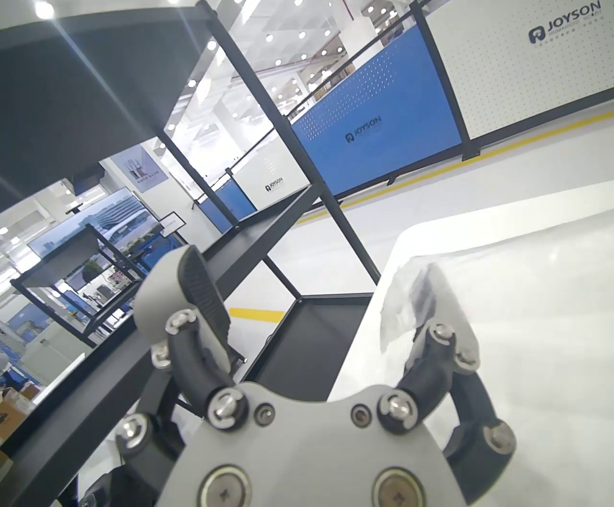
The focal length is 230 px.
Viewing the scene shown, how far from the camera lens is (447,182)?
1.78 meters

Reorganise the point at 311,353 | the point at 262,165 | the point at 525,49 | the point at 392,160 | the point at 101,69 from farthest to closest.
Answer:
1. the point at 262,165
2. the point at 392,160
3. the point at 525,49
4. the point at 311,353
5. the point at 101,69

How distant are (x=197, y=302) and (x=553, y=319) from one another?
22.6 centimetres

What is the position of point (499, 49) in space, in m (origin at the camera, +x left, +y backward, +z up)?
(-1.249, -1.373, 1.379)

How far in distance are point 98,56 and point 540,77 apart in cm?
231.5

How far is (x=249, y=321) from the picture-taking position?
5.871ft

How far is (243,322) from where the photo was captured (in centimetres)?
182.8

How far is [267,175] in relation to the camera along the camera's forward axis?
9.773 feet

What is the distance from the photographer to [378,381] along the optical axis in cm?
19.1

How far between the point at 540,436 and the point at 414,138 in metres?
2.38

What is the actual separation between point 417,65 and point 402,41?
0.672ft

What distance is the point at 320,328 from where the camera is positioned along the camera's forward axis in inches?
26.24

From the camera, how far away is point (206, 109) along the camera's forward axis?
160.03 inches

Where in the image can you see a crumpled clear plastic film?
(413, 298)

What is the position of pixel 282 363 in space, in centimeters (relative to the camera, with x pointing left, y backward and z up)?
(8.7, -63.7, -31.0)

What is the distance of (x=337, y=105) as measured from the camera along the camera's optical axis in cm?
216.9

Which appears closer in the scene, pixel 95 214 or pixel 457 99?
pixel 457 99

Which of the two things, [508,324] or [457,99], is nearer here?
[508,324]
